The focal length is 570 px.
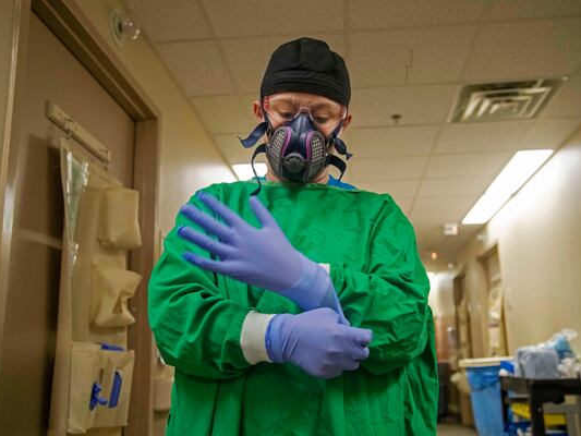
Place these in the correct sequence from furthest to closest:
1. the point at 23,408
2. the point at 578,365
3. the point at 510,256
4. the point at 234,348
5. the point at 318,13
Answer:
the point at 510,256 > the point at 578,365 > the point at 318,13 > the point at 23,408 > the point at 234,348

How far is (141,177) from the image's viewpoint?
2884 mm

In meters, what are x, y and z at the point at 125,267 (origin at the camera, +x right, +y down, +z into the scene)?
(-0.73, 0.22, 2.56)

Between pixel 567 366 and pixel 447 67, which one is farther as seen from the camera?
pixel 567 366

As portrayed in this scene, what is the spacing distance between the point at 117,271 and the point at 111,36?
3.36 ft

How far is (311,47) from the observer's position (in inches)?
42.5

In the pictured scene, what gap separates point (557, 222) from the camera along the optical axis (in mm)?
4636

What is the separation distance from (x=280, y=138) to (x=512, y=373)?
3.99m

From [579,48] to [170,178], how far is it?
233cm

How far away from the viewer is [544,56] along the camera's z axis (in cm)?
308

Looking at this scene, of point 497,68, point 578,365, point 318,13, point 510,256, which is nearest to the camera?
point 318,13

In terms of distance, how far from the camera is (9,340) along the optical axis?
1.78 m

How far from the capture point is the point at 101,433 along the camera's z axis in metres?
2.17

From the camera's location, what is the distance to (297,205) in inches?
40.9

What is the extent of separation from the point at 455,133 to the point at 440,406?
589cm

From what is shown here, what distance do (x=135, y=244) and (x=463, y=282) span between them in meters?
7.65

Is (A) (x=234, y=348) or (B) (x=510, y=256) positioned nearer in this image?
(A) (x=234, y=348)

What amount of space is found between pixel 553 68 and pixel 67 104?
259 centimetres

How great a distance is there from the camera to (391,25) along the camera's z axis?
9.18 feet

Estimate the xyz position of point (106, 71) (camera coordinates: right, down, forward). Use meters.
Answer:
(-0.80, -0.63, 2.49)

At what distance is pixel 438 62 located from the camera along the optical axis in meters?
3.13

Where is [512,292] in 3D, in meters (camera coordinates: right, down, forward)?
(2.37, 0.80, 6.02)

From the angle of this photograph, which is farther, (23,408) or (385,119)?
(385,119)
